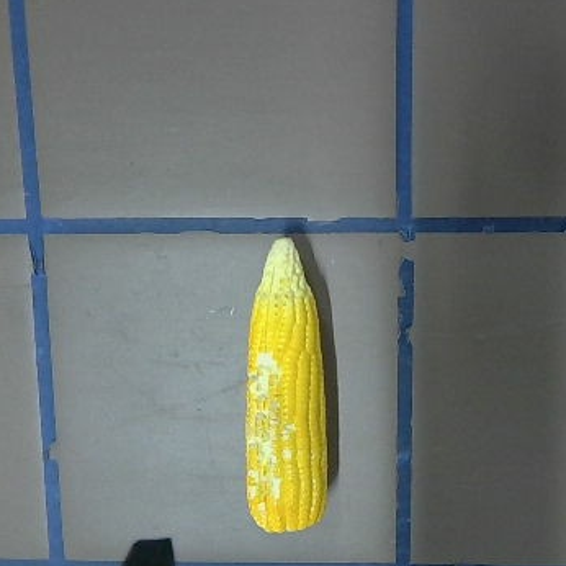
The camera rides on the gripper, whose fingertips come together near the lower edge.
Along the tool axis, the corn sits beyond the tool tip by 29.4 centimeters.
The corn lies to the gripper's left.
